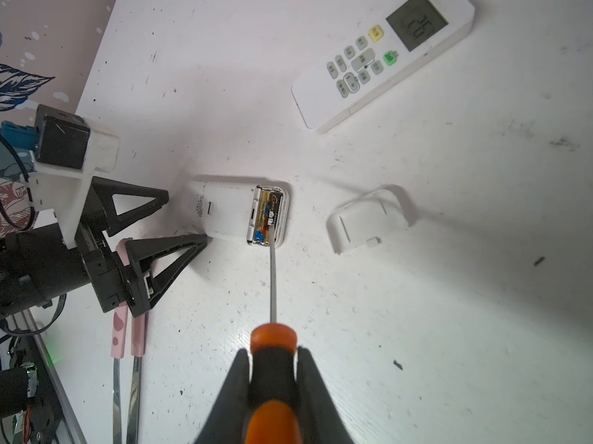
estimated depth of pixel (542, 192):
158 millimeters
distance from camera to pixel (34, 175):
161 millimeters
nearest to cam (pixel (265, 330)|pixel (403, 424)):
Pixel (265, 330)
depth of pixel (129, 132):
371 millimeters
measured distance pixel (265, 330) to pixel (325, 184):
147 millimeters
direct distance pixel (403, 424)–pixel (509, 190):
153 millimeters
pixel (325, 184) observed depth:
216 millimeters
